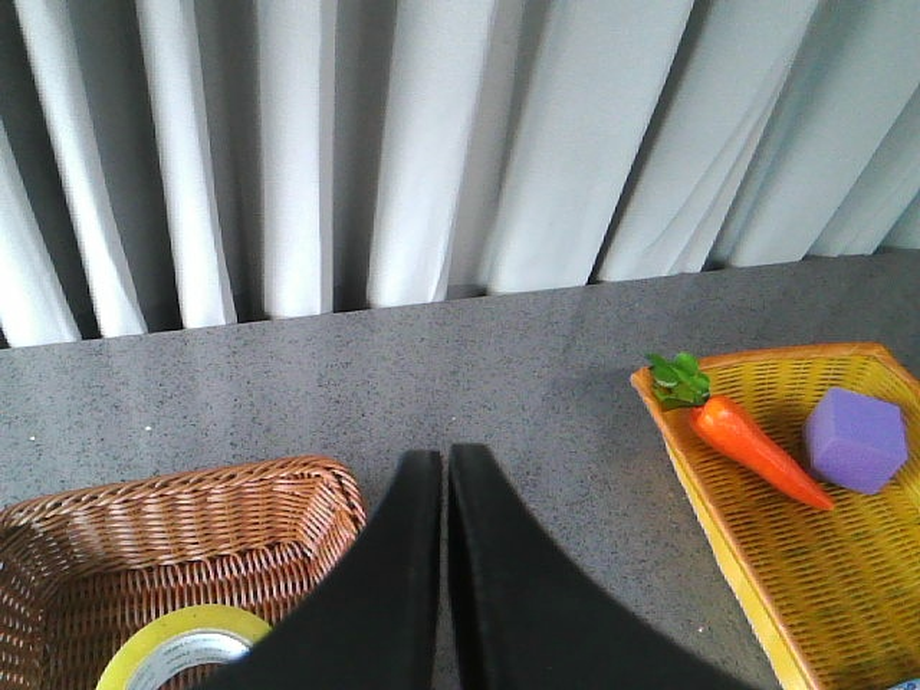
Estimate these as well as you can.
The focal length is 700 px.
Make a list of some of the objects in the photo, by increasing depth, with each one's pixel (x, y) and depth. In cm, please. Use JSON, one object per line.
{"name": "yellow tape roll", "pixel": [176, 641], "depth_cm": 42.0}
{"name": "brown wicker basket", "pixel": [82, 571], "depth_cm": 48.5}
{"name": "yellow tray", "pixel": [831, 600], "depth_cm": 54.8}
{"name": "white curtain", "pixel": [166, 164], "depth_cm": 55.7}
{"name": "orange toy carrot", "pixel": [720, 421], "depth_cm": 59.7}
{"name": "purple block", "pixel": [854, 442], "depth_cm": 60.0}

